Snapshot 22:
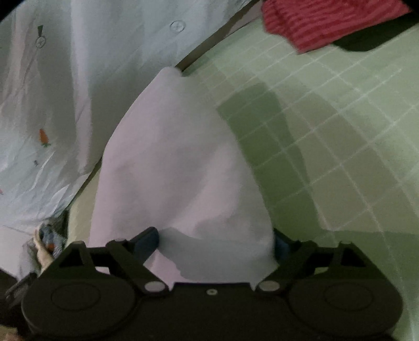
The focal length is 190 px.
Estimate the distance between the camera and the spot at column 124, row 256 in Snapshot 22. Its depth is about 73 millimetres.
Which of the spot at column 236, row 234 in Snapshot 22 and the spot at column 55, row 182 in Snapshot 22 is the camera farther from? The spot at column 55, row 182 in Snapshot 22 sits farther back.
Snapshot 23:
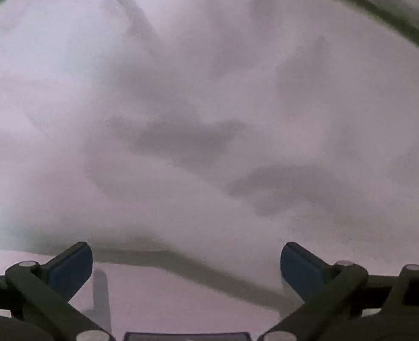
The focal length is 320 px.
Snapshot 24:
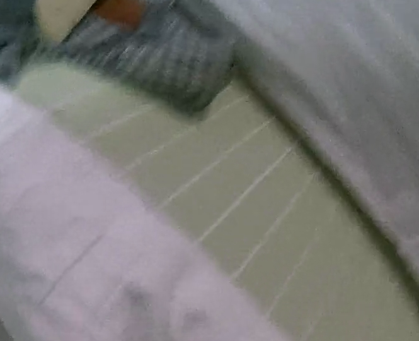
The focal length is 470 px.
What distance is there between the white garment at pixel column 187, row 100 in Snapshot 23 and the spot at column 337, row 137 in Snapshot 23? Roughly 117 millimetres.
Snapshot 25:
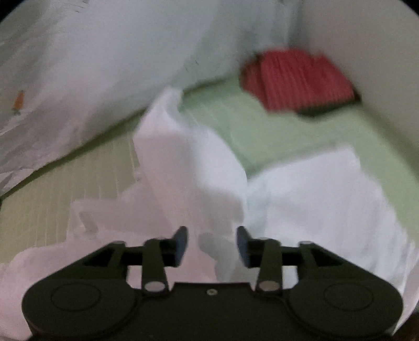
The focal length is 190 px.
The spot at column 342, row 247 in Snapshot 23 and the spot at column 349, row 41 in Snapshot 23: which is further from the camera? My answer is the spot at column 349, row 41 in Snapshot 23.
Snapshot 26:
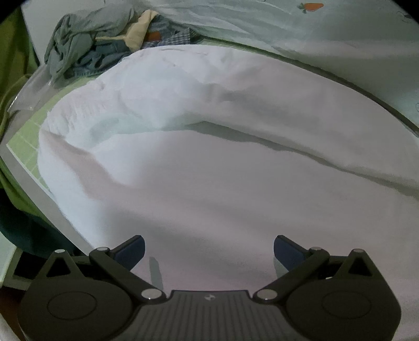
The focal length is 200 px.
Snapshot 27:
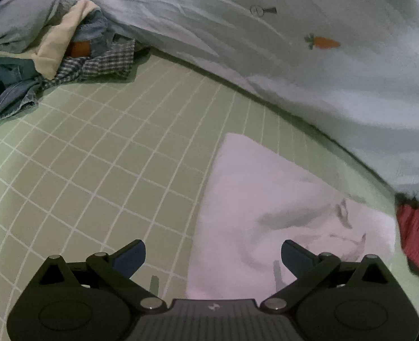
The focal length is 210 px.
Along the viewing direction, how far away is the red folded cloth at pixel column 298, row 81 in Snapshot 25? That's 380 millimetres.
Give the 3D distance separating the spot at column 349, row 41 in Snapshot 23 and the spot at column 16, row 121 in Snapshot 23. ~340 millimetres
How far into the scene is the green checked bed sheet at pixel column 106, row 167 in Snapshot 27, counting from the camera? I'd estimate 231 millimetres.
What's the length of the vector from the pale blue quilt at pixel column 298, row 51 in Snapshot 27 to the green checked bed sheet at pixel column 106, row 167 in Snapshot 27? They're about 409 millimetres apart.
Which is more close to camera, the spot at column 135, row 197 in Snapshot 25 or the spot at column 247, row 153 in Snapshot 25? The spot at column 135, row 197 in Snapshot 25 is the nearer one.
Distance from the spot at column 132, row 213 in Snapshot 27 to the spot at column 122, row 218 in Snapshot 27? That's roughly 13 millimetres.
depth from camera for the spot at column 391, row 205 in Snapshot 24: It's 535 millimetres away.
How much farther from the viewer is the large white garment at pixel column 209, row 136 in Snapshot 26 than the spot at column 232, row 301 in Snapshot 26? 205 millimetres, approximately.
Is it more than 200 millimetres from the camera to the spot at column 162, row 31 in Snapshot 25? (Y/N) Y.
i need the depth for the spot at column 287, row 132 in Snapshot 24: It's about 550 millimetres away.
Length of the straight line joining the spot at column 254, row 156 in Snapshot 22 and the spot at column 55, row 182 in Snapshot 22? It comes to 632 millimetres.
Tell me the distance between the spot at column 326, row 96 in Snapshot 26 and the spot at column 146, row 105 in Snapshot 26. About 396 millimetres apart.
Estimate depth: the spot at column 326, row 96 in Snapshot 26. The camera is 365 millimetres from the spot at column 326, row 96 in Snapshot 26.
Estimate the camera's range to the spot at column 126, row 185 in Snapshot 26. Its depth is about 222 millimetres.
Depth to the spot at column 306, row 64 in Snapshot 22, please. Approximately 197 millimetres.
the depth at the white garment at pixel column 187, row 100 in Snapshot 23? It's 194 millimetres away.
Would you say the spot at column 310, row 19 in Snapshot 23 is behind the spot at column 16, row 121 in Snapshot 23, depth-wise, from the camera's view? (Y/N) Y.
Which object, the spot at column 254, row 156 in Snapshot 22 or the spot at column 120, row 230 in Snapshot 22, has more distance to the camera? My answer is the spot at column 254, row 156 in Snapshot 22.
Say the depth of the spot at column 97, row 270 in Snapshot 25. It's 59 millimetres away.
